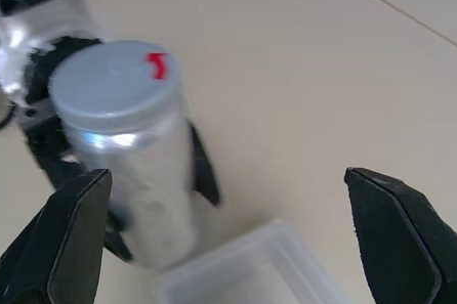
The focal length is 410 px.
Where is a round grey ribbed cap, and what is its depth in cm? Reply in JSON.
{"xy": [114, 87], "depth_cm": 13.4}
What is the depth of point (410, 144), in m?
0.358
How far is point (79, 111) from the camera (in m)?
0.128
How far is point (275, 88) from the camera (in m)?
0.425
